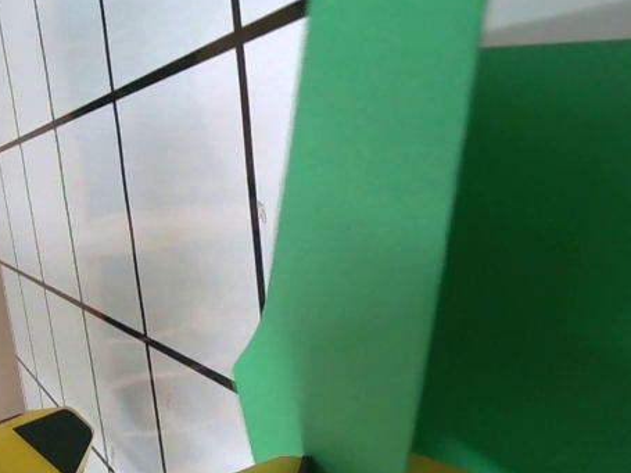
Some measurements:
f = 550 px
> Camera-wise, point (92, 210) or point (495, 103), which is closer?
Point (495, 103)
> What is the true 3D distance from point (368, 167) to point (85, 99)?
219 mm
> Looking at this photo, is point (85, 99) or point (357, 298) farther from where the picture was taken?
Point (85, 99)
> Could you figure out which of point (39, 461) and point (233, 58) is farther away?
Point (39, 461)
> What is the depth value of point (368, 167)?
72 mm
